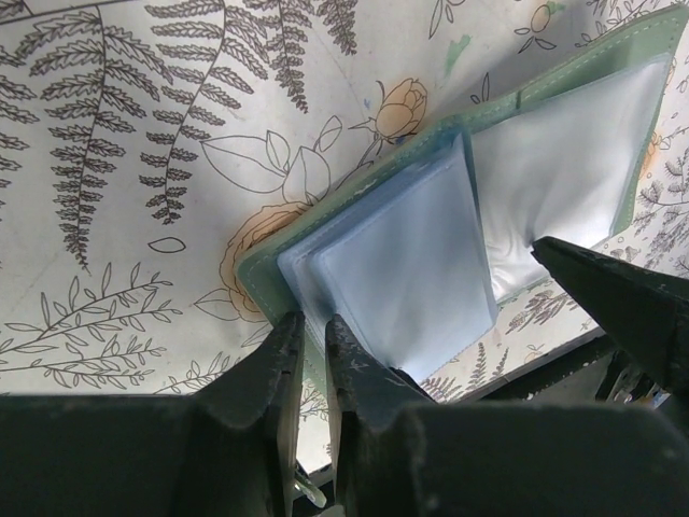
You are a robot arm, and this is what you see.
Along the viewing direction, how far away is point (436, 149)? 5.6in.
How far from point (234, 400) is point (538, 165)? 5.3in.
Figure out the depth difference between point (84, 354) and the closer point (90, 70) 1.1in.
If I drew a straight line from point (90, 70) to point (355, 67), how long would it be? 2.5in.
